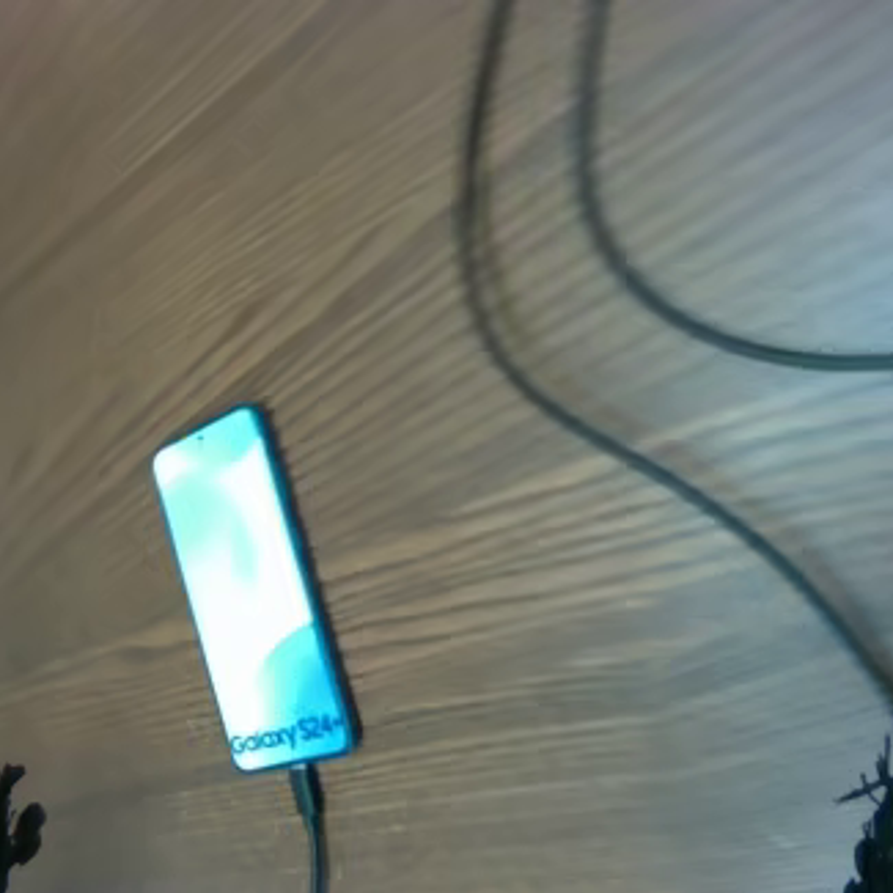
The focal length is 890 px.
Input: How long would the phone be if I held it up to a ruler?
Output: Approximately 0.159 m.
Input: what is distance of the phone to the camera
Output: Approximately 0.410 m.
